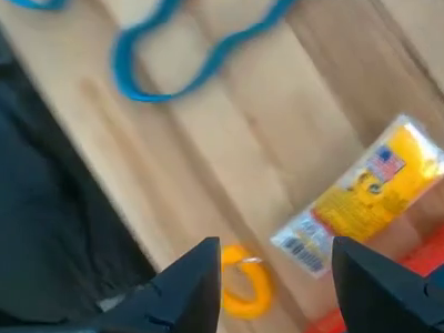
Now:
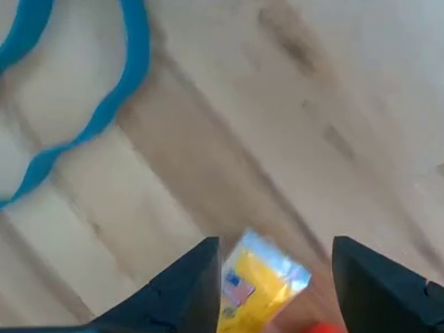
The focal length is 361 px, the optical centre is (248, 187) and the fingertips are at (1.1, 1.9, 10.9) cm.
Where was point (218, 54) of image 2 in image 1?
out of view
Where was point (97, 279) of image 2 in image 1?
[242, 168]
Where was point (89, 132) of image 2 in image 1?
[259, 27]
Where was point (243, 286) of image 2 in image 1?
[392, 161]
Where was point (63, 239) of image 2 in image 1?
[218, 129]
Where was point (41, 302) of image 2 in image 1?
[189, 190]
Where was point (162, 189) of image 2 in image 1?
[319, 81]
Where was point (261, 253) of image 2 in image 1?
[414, 133]
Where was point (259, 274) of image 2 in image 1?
[410, 150]
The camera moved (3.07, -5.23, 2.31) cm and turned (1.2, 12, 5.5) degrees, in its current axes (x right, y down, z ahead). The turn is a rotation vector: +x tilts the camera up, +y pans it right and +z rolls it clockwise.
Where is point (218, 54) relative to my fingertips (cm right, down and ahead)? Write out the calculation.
In image 1: out of view, so can't triangulate
Depth: about 13.8 cm
Right of the camera = (x - centre x) * depth / focal length = (218 - 248) * 13.8 / 361 = -1.1 cm
Down from the camera = (y - centre y) * depth / focal length = (54 - 187) * 13.8 / 361 = -5.1 cm
From the fingertips = (right, down, depth) - fingertips = (-1.1, -5.1, 13.8) - (1.1, 1.9, 10.9) = (-2.2, -7.0, 2.9) cm
Between the fingers? no
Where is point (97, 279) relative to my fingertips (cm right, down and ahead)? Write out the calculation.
In image 1: (242, 168)
Lens distortion: small
With the camera's turn undone = (242, 168) rotated by (-1.2, -12, -5.5) degrees = (164, 180)
Shift in y = 180 - 279 = -99 px
Pixels from centre = 180 - 187 = -7 px
Depth = (focal length * move down - pixels from centre * move ahead) / shift = (361 * (-5.23) - (-7) * 2.31) / (-99) = (-1888.03 - (-16.17)) / (-99) = -1871.86 / (-99) = 18.9 cm
Right of the camera = (x - centre x) * depth / focal length = (97 - 248) * 18.9 / 361 = -7.9 cm
Down from the camera = (y - centre y) * depth / focal length = (279 - 187) * 18.9 / 361 = 4.8 cm
From the fingertips = (right, down, depth) - fingertips = (-7.9, 4.8, 18.9) - (1.1, 1.9, 10.9) = (-9.0, 2.9, 8.0) cm
Between the fingers? no
